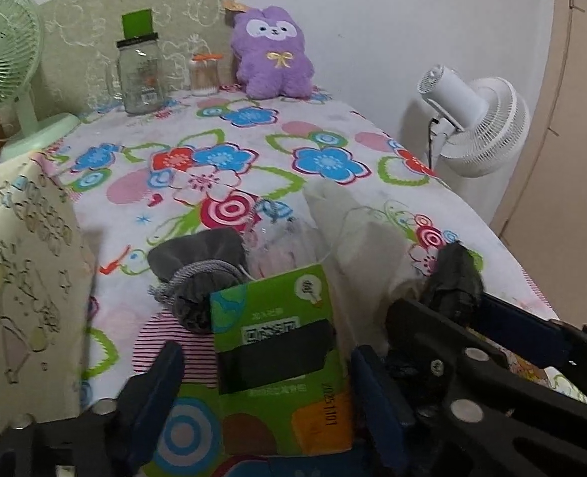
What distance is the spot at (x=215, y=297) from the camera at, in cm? I'd say 13 cm.
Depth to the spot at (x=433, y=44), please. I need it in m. About 0.64 m from the camera.
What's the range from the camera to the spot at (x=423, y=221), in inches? The depth is 10 in.
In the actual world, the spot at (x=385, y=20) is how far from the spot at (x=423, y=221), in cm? ~61 cm
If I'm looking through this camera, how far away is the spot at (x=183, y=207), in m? It's roughly 0.25 m from the lens.
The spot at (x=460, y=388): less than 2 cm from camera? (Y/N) N
